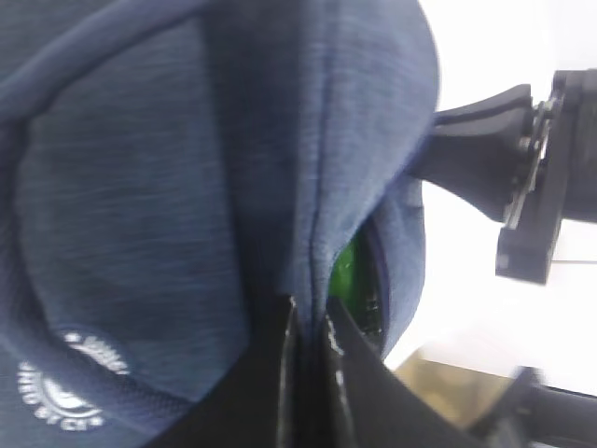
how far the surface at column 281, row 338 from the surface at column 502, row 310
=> Around 52.1 centimeters, point to point.
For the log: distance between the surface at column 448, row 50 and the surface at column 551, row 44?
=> It comes to 21.5 centimeters.
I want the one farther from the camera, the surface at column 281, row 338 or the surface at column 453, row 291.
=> The surface at column 453, row 291, it's more distant.
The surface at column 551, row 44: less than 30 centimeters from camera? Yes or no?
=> no
